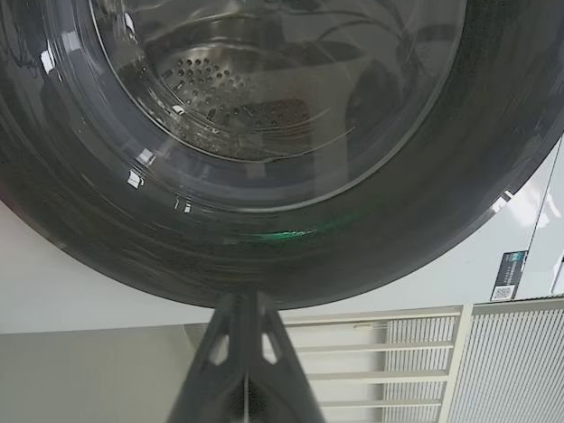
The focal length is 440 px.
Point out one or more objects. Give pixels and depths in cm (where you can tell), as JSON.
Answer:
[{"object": "door", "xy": [252, 98]}, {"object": "white railing", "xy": [371, 370], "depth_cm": 190.0}]

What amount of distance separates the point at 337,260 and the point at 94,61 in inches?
11.21

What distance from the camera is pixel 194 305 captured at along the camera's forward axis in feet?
1.465

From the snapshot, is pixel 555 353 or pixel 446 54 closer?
pixel 446 54

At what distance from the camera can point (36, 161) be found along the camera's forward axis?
0.372 metres

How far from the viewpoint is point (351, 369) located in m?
1.899

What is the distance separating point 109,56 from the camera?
0.379 meters

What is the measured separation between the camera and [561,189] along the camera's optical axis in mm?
429

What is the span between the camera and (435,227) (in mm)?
403

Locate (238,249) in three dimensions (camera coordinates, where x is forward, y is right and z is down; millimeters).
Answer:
(450, -45, 41)

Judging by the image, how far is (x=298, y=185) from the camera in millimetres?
441

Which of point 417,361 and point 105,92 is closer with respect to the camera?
point 105,92

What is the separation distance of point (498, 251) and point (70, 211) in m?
0.424

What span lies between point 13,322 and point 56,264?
0.118 m

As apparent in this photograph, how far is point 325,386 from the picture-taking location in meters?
1.916

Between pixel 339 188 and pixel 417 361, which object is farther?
pixel 417 361

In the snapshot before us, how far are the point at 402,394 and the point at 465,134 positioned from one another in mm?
1860

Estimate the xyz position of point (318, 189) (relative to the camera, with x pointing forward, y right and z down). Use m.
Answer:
(0.438, 0.036, -0.020)
